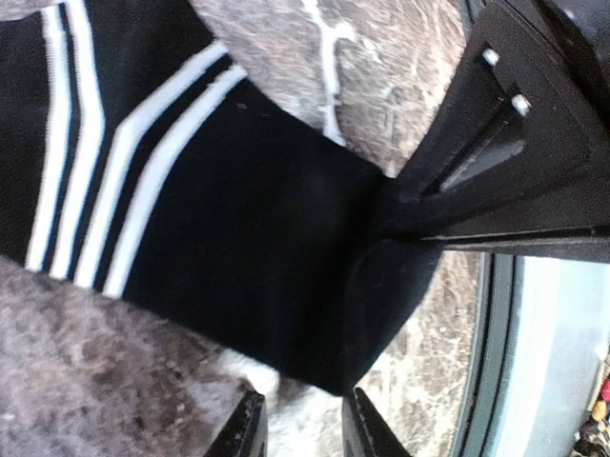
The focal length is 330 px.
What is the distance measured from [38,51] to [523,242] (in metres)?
0.147

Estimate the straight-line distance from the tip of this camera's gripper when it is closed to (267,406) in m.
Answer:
0.014

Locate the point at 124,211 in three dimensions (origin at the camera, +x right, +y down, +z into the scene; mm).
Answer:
(-47, -5, 81)

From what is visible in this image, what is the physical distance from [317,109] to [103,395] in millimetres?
115

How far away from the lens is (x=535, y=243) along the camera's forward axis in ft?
0.217

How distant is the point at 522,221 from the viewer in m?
0.060

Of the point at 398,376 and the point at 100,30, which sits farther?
the point at 398,376

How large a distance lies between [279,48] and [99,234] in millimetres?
85

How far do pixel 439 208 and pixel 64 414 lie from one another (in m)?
0.123

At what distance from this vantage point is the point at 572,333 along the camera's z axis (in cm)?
23.4

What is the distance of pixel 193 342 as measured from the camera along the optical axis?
88 millimetres

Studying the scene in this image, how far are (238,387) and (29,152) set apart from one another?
9.4cm

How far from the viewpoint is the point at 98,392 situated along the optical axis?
0.243 feet

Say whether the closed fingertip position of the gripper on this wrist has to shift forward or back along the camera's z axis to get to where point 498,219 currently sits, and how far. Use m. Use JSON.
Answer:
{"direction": "back", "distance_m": 0.028}

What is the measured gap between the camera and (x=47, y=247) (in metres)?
0.070

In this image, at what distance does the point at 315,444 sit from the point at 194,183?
0.335 feet

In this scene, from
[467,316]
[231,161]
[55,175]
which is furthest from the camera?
[467,316]

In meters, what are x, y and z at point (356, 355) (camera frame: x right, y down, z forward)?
(0.020, 0.043, 0.105)

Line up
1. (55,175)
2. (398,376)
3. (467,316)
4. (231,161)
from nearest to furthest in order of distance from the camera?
(55,175), (231,161), (398,376), (467,316)

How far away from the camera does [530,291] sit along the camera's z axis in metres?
0.178

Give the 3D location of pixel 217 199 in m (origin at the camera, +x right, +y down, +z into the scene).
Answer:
(-0.023, -0.009, 0.093)

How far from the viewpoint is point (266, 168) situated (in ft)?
0.328

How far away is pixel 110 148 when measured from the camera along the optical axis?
0.260 ft

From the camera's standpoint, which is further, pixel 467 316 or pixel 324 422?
pixel 467 316

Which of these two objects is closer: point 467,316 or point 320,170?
point 320,170

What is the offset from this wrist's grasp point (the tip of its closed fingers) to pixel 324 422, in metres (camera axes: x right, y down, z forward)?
(0.008, 0.017, 0.015)

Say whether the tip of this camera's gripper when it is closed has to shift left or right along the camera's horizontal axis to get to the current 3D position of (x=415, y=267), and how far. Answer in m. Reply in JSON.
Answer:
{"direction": "right", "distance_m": 0.036}
